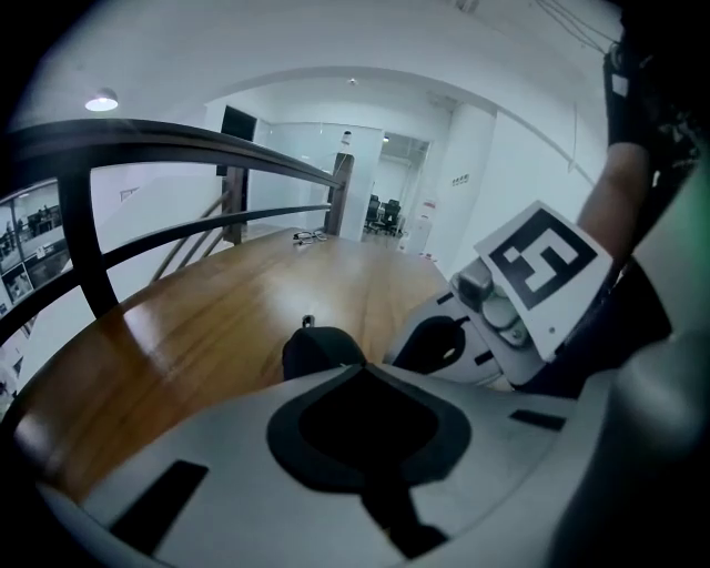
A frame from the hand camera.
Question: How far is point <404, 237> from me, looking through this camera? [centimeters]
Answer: 298.4 centimeters.

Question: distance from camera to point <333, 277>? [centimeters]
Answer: 34.5 centimeters.

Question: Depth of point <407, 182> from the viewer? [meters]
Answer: 4.668 meters.

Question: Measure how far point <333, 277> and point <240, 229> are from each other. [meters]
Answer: 2.275 meters.

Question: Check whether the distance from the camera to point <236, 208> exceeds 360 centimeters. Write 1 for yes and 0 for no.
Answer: 0

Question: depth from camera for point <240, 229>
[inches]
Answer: 74.8 inches.

